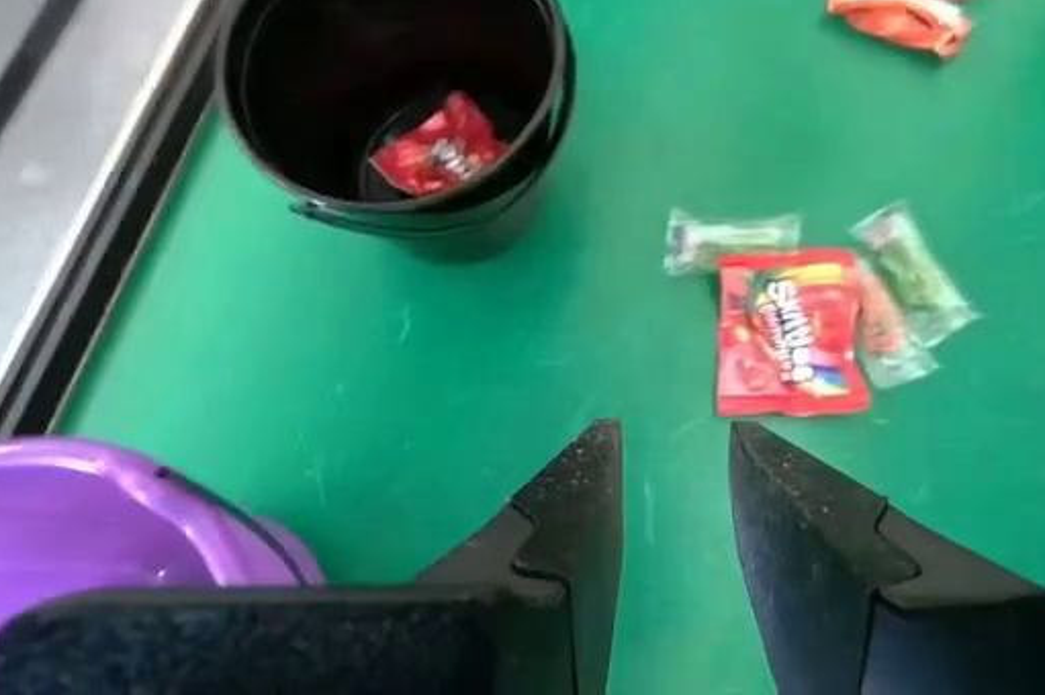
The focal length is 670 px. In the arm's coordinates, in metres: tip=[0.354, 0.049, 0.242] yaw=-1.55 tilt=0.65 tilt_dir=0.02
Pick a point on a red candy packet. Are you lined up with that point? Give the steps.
Red candy packet: pixel (790, 303)
Where the gripper would land if lowered vertically: (640, 510)
Error right in the picture ≈ 0.079 m
Error up in the picture ≈ 0.105 m
Picture right, in the arm's axes = (cos(yaw), sin(yaw)) = (cos(-1.55), sin(-1.55)) = (0.021, -1.000)
Picture up, in the arm's axes = (-sin(yaw), cos(yaw)) = (1.000, 0.021)
Move = error right * picture right + error up * picture up = 0.079 * (0.021, -1.000) + 0.105 * (1.000, 0.021) = (0.107, -0.077) m
Goal = tip + move = (0.354, 0.049) + (0.107, -0.077) = (0.461, -0.028) m
Distance to move = sqrt(0.107^2 + (-0.077)^2) = 0.132 m
Lined up (within 0.02 m)? 0.132 >= 0.02, so no
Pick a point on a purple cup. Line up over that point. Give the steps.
Purple cup: pixel (82, 520)
Where the gripper would land if lowered vertically: (640, 510)
Error right in the picture ≈ -0.234 m
Error up in the picture ≈ -0.007 m
Picture right, in the arm's axes = (cos(yaw), sin(yaw)) = (cos(-1.55), sin(-1.55)) = (0.021, -1.000)
Picture up, in the arm's axes = (-sin(yaw), cos(yaw)) = (1.000, 0.021)
Move = error right * picture right + error up * picture up = -0.234 * (0.021, -1.000) + (-0.007) * (1.000, 0.021) = (-0.012, 0.234) m
Goal = tip + move = (0.354, 0.049) + (-0.012, 0.234) = (0.342, 0.283) m
Distance to move = sqrt((-0.012)^2 + 0.234^2) = 0.234 m
Lined up before the move (within 0.02 m)? 0.234 >= 0.02, so no
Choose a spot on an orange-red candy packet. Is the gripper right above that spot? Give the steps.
Orange-red candy packet: pixel (919, 21)
Where the gripper would land if lowered vertically: (640, 510)
Error right in the picture ≈ 0.171 m
Error up in the picture ≈ 0.285 m
Picture right, in the arm's axes = (cos(yaw), sin(yaw)) = (cos(-1.55), sin(-1.55)) = (0.021, -1.000)
Picture up, in the arm's axes = (-sin(yaw), cos(yaw)) = (1.000, 0.021)
Move = error right * picture right + error up * picture up = 0.171 * (0.021, -1.000) + 0.285 * (1.000, 0.021) = (0.289, -0.165) m
Goal = tip + move = (0.354, 0.049) + (0.289, -0.165) = (0.643, -0.116) m
Distance to move = sqrt(0.289^2 + (-0.165)^2) = 0.333 m
Lined up (within 0.02 m)? 0.333 >= 0.02, so no
